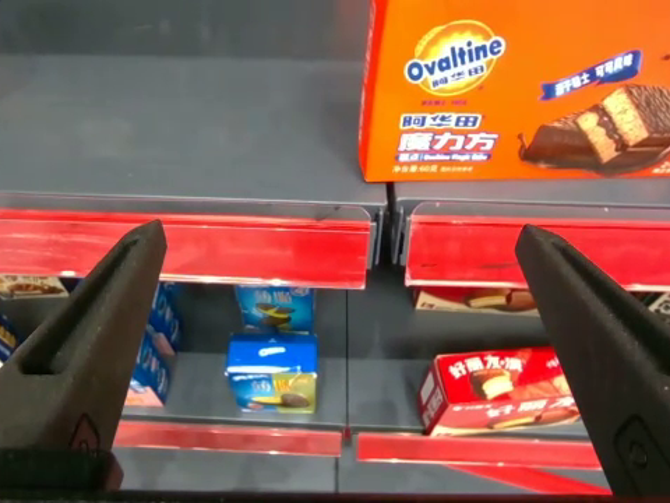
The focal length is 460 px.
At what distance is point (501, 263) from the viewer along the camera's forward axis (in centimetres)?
24.9

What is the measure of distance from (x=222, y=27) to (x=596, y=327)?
0.361m

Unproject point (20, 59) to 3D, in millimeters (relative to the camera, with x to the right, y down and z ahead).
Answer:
(-236, -144, 328)

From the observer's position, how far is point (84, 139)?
274 millimetres

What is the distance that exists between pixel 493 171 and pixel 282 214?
11.4 cm

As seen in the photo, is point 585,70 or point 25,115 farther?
point 25,115

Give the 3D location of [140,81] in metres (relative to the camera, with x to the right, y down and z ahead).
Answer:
(-0.137, -0.119, 0.313)

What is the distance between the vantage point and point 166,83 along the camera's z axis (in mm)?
312

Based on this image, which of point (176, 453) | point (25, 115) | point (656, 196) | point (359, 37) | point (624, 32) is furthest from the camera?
point (176, 453)

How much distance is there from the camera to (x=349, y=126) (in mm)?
286

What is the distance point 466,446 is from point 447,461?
3.2 cm

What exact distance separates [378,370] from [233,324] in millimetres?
217

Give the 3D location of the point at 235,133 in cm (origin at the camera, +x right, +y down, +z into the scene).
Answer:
(-6.2, -7.3, 27.9)

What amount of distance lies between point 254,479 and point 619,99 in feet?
2.378

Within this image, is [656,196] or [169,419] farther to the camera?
[169,419]

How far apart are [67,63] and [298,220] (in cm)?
23.4

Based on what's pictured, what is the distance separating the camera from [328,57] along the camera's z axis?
335mm

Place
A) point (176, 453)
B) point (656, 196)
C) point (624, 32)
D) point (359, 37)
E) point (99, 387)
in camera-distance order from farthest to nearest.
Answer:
point (176, 453)
point (359, 37)
point (656, 196)
point (624, 32)
point (99, 387)

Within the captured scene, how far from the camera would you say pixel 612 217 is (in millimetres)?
239

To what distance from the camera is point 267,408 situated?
577 millimetres

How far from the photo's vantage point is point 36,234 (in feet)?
0.786

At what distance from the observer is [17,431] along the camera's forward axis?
0.065 meters
